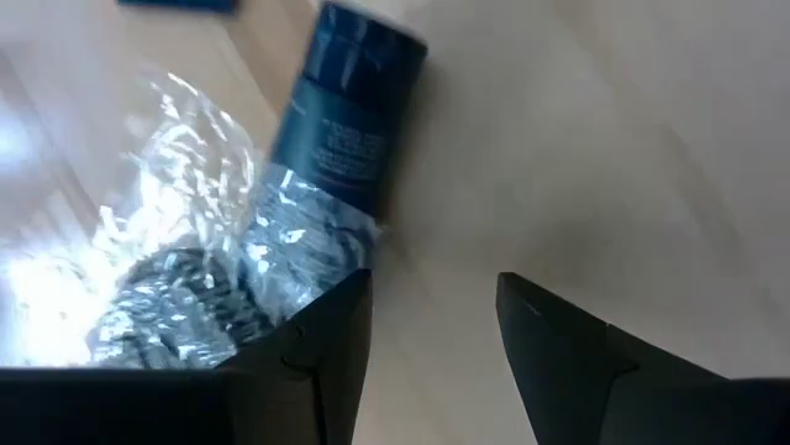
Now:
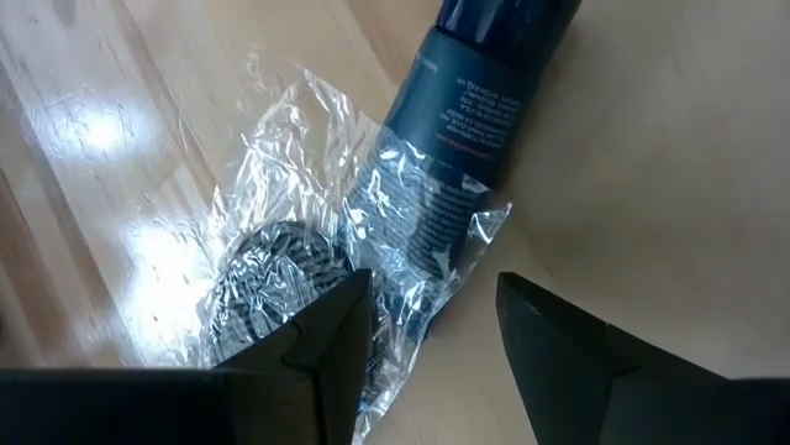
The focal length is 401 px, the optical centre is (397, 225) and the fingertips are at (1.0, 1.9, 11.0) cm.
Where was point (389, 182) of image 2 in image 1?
[284, 213]
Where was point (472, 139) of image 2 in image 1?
[342, 172]
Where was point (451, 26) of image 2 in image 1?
[315, 75]
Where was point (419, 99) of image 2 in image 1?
[295, 138]
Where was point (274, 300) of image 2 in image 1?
[172, 332]
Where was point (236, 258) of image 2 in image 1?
[127, 288]
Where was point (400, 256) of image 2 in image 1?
[304, 288]
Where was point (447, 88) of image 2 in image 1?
[315, 130]
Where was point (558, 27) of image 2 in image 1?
[412, 72]
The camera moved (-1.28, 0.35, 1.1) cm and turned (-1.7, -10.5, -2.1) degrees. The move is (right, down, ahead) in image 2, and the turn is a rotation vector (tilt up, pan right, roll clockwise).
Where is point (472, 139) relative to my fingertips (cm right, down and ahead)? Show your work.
Match in image 1: (342, 172)
Lens distortion: small
With the camera's turn undone = (342, 172) rotated by (1.7, 10.5, 2.1) degrees = (418, 160)
Parallax in x = 418 - 472 = -54 px
Pixels from centre = 418 - 397 = 21 px
Depth = (focal length · move right - pixels from centre · move ahead) / parallax = (401 · (-1.28) - 21 · 1.1) / (-54) = (-513.28 - 23.1) / (-54) = -536.38 / (-54) = 9.9 cm
Right of the camera = (x - centre x) · depth / focal length = (472 - 397) · 9.9 / 401 = 1.9 cm
Down from the camera = (y - centre y) · depth / focal length = (139 - 225) · 9.9 / 401 = -2.1 cm
Offset = (right, down, depth) - fingertips = (1.9, -2.1, 9.9) - (1.0, 1.9, 11.0) = (0.9, -4.0, -1.1) cm
Between the fingers? no
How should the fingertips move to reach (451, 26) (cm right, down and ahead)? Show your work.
Match in image 1: (315, 75)
Lens distortion: small
With the camera's turn undone = (315, 75) rotated by (1.7, 10.5, 2.1) degrees = (395, 63)
Parallax in x = 395 - 451 = -56 px
Pixels from centre = 395 - 397 = -2 px
Depth = (focal length · move right - pixels from centre · move ahead) / parallax = (401 · (-1.28) - (-2) · 1.1) / (-56) = (-513.28 - (-2.2)) / (-56) = -511.08 / (-56) = 9.1 cm
Right of the camera = (x - centre x) · depth / focal length = (451 - 397) · 9.1 / 401 = 1.2 cm
Down from the camera = (y - centre y) · depth / focal length = (26 - 225) · 9.1 / 401 = -4.5 cm
Offset = (right, down, depth) - fingertips = (1.2, -4.5, 9.1) - (1.0, 1.9, 11.0) = (0.2, -6.4, -1.9) cm
Between the fingers? no
